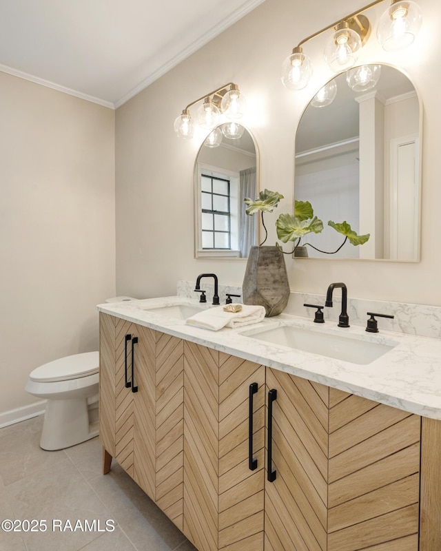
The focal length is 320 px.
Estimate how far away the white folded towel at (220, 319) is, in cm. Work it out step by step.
Edges: (186, 323), (265, 311)
Physical size ≈ 31.8 cm
Size in pixels = sqrt((265 - 186)^2 + (323 - 311)^2) = 80 px
Depth = focal length * physical size / size in pixels = 320 * 31.8 / 80 = 127.2 cm
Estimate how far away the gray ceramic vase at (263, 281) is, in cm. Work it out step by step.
Edges: (267, 245), (267, 317)
Physical size ≈ 31.8 cm
Size in pixels = 317 - 245 = 72 px
Depth = focal length * physical size / size in pixels = 320 * 31.8 / 72 = 141.3 cm
